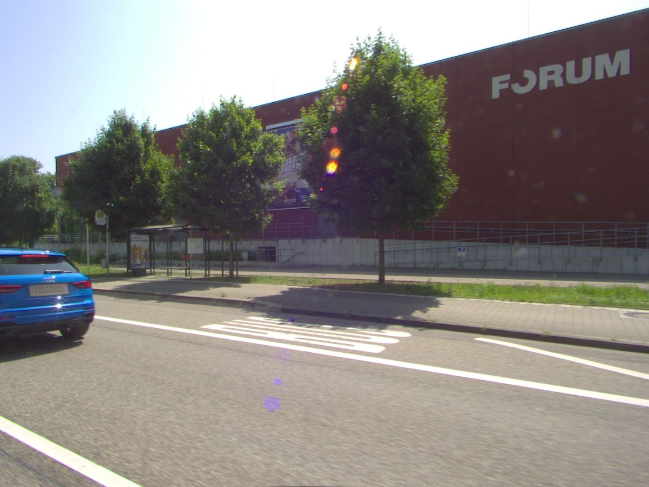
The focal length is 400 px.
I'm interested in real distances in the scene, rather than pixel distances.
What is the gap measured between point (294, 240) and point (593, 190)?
17.4m

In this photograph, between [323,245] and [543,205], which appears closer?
[543,205]

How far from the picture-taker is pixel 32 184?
95.8 ft

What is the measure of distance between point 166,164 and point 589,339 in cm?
2052

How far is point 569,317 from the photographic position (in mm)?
8719

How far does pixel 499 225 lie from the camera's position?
23.2 m

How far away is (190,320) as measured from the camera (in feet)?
29.1

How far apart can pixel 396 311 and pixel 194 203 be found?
10759 mm

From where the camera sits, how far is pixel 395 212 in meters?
12.7

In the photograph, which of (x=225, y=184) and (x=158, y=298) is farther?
(x=225, y=184)

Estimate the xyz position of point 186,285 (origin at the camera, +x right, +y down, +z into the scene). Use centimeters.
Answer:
(-541, 157, 1530)

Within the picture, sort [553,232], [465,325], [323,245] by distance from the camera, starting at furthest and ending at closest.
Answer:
1. [323,245]
2. [553,232]
3. [465,325]

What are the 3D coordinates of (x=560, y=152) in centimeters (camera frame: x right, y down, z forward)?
(1237, -460, 2176)

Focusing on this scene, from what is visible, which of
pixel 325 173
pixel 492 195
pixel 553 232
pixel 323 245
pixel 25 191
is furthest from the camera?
pixel 25 191

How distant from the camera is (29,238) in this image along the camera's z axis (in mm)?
30052

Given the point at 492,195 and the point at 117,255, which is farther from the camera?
the point at 117,255

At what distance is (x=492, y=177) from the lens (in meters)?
23.3

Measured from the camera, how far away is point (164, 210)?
21636mm

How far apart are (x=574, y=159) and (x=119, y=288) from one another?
22.5 m

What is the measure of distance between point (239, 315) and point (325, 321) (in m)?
2.30

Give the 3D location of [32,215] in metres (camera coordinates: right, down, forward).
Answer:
(-22.09, -2.06, 28.98)

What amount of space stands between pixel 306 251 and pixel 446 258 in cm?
937

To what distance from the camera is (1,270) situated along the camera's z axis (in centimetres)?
559
